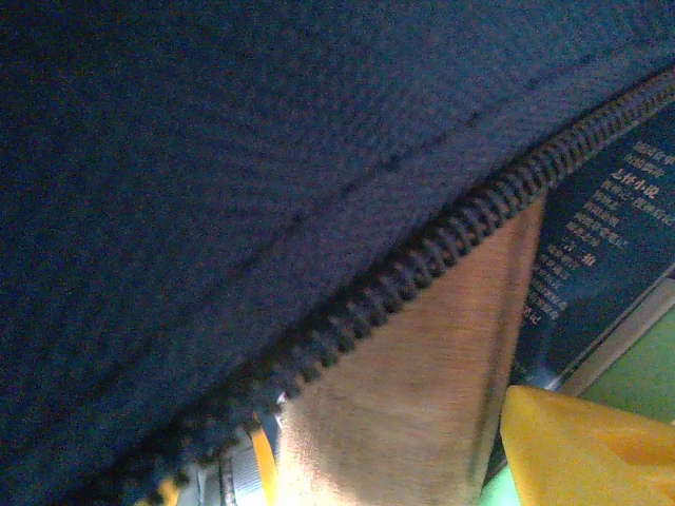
right or left: which way should the dark blue book @ <617, 242> be moved, in this photo, to come into line with the gripper?
left

Taking the tan pencil case @ <422, 358> as reference, does the dark blue book @ <617, 242> lie to the right or left of it in the picture?
right

Assuming the tan pencil case @ <422, 358> stays put, should the dark blue book @ <617, 242> be carried down or up in the picture to reach it?
down

